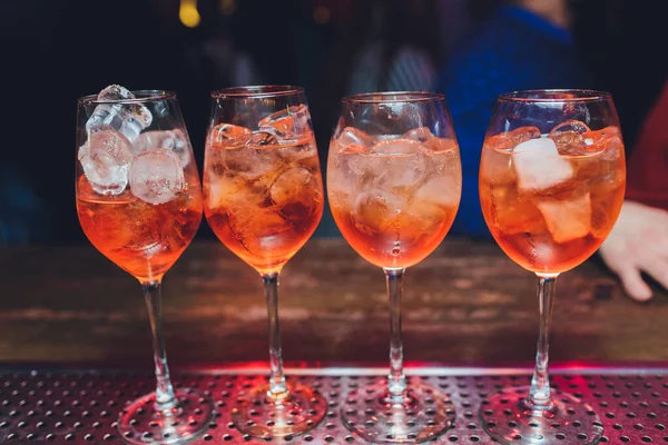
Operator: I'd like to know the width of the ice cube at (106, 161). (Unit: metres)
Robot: 0.031 metres
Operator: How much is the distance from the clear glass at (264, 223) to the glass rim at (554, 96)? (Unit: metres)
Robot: The distance is about 0.201 metres.
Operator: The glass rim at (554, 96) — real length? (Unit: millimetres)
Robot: It's about 71 millimetres long.
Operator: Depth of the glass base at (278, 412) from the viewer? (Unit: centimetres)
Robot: The depth is 66.1 centimetres.
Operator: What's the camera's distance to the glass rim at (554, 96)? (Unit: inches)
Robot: Its depth is about 25.1 inches.
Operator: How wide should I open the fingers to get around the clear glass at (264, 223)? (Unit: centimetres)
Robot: 7.0 centimetres wide.
